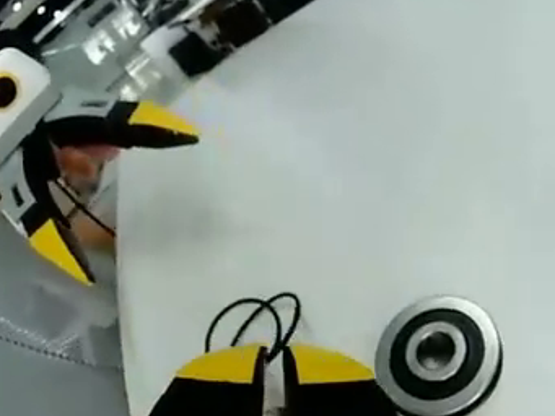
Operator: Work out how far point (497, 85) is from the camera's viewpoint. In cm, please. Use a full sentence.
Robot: In camera coordinates, point (497, 85) has a depth of 18cm.
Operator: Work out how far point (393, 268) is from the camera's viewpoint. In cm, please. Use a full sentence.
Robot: In camera coordinates, point (393, 268) has a depth of 15cm.
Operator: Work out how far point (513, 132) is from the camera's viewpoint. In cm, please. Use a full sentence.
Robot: In camera coordinates, point (513, 132) has a depth of 15cm.
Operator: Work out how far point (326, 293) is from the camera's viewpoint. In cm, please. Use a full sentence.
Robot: In camera coordinates, point (326, 293) has a depth of 16cm.
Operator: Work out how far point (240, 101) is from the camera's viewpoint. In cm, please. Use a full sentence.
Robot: In camera coordinates, point (240, 101) has a depth of 36cm.
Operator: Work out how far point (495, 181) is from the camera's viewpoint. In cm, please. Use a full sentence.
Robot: In camera coordinates, point (495, 181) has a depth of 14cm.
